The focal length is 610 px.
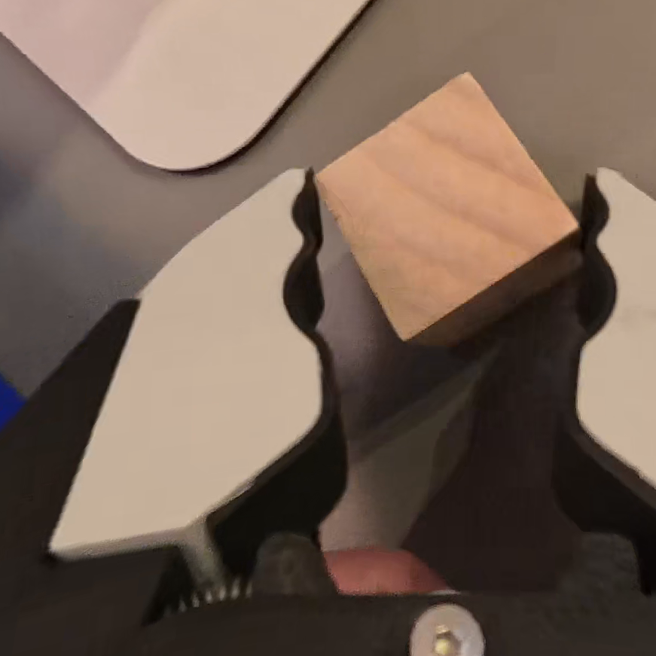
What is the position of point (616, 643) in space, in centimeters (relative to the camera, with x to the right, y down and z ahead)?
(2.4, 2.5, 5.1)

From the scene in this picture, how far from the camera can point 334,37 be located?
0.162 metres

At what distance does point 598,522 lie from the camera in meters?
0.072

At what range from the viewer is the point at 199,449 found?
0.250ft

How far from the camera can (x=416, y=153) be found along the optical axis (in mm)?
114

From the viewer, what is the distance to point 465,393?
0.474ft

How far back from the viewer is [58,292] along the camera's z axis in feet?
0.643

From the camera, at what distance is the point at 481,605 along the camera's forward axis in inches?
2.15

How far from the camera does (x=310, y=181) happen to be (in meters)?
0.119

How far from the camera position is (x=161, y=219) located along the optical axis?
18.4 centimetres
